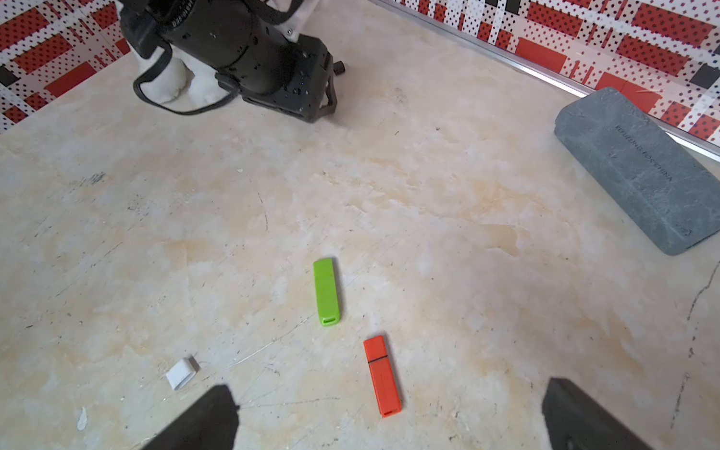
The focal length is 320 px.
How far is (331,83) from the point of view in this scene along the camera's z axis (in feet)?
1.17

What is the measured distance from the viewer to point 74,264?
36.6 cm

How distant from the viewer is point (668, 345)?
0.771 feet

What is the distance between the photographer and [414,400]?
0.25 meters

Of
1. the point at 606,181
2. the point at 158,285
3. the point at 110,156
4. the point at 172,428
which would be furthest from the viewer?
the point at 110,156

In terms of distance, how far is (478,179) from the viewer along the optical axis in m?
0.33

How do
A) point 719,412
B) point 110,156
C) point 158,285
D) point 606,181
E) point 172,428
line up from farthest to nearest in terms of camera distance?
point 110,156, point 158,285, point 606,181, point 719,412, point 172,428

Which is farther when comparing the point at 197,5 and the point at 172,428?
the point at 197,5

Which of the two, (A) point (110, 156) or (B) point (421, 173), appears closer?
(B) point (421, 173)

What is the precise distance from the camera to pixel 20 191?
0.43 meters

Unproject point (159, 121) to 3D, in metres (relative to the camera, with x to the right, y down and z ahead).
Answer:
(-0.262, -0.127, 0.449)

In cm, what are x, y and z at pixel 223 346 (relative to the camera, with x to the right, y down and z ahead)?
(-12.0, 10.1, 29.9)

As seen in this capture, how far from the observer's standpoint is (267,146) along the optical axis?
39.9cm

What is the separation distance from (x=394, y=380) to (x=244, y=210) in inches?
8.91

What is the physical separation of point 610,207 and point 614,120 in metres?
0.08

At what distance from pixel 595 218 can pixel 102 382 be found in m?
0.47

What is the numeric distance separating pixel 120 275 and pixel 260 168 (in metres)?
0.17

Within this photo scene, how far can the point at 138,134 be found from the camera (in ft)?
1.45

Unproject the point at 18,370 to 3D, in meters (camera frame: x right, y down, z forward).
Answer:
(-0.309, 0.124, 0.321)

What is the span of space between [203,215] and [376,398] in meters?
0.26

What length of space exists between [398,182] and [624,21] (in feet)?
0.96

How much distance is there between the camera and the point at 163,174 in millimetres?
405

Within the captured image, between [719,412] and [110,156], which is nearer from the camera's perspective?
[719,412]
